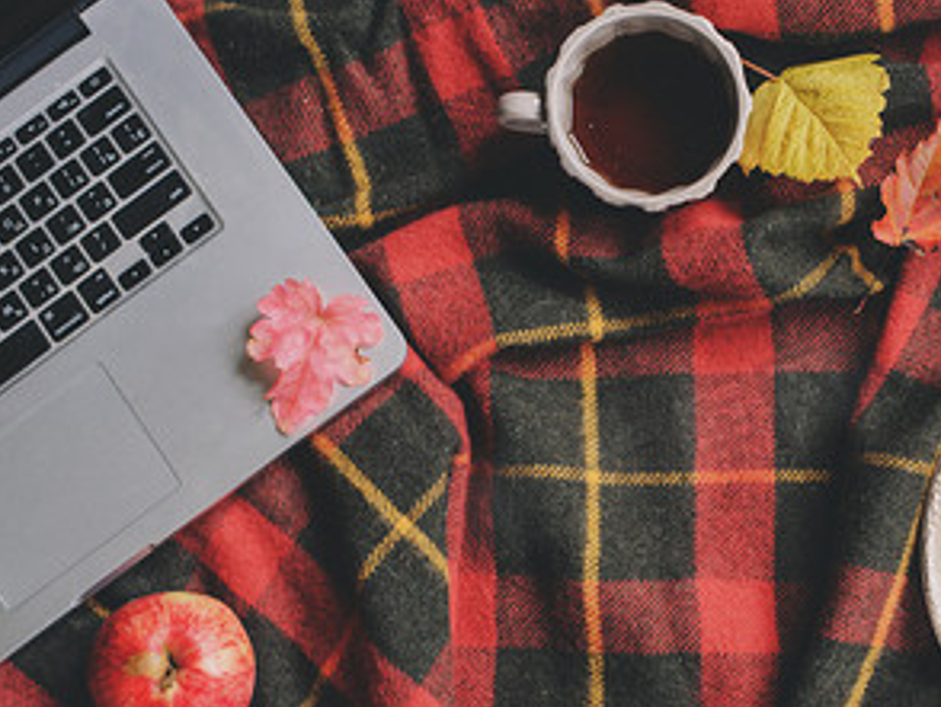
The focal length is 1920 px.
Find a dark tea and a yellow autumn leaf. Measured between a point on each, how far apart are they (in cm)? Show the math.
Dark tea: at (651, 113), depth ≈ 93.5 cm
Yellow autumn leaf: at (817, 119), depth ≈ 94.4 cm
Difference in the image plane ≈ 8.2 cm
Depth difference = 94.4 - 93.5 = 0.9 cm
Total distance = √(difference in the image plane² + depth difference²) = √(8.2² + 0.9²) = 8.2 cm
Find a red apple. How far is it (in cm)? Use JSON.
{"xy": [171, 670], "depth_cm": 92.1}
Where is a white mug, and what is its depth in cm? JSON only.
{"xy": [641, 107], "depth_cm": 93.5}
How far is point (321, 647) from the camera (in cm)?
96.9
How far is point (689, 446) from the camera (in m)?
0.974
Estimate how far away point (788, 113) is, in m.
0.944
